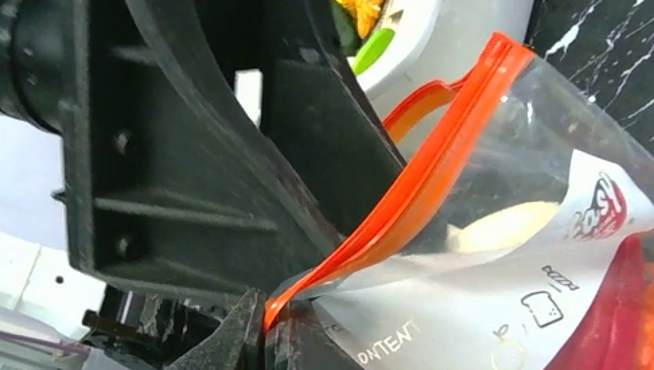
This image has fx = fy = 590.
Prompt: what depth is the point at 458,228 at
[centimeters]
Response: About 14.0 centimeters.

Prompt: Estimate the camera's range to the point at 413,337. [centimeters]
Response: Somewhere near 13.2 centimeters.

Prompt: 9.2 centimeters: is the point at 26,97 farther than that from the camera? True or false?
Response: true

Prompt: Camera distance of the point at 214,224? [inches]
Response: 6.0 inches, roughly.

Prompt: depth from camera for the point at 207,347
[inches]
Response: The point at 207,347 sits about 4.0 inches away.

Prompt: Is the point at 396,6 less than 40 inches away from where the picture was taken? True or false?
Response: true

